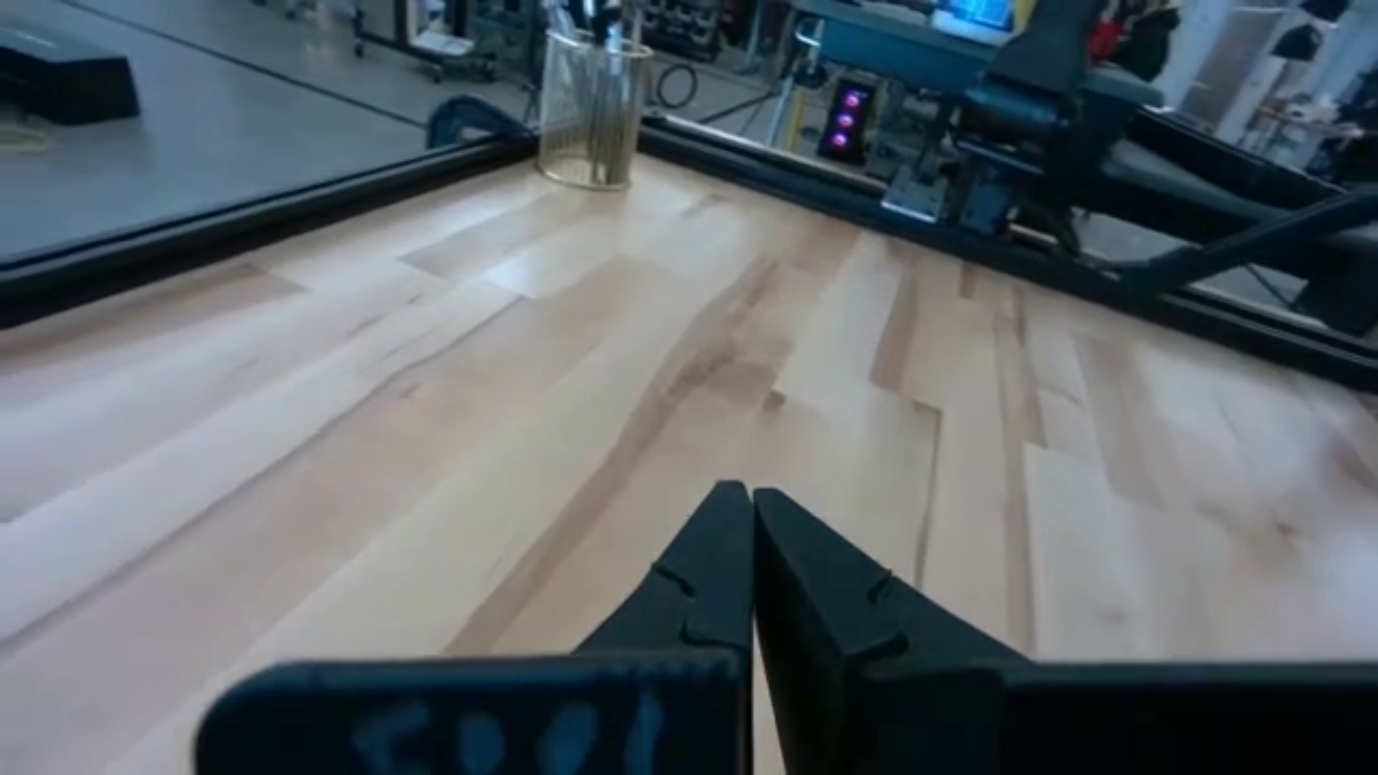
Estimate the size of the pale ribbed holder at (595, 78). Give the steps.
Actual size ≈ 9.9 cm
Opposite edges: (579, 184), (599, 47)
Size in the image = √((599 - 579)² + (184 - 47)²) = 138 px
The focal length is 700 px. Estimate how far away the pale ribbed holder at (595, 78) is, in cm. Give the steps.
Depth = focal length × actual size / size in the image = 700 × 9.9 / 138 = 50.2 cm
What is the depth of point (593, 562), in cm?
23.8
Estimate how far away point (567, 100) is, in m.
0.524
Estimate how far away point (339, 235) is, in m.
0.393
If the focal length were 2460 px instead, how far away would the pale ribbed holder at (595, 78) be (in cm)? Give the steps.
Depth = focal length × actual size / size in the image = 2460 × 9.9 / 138 = 176.5 cm
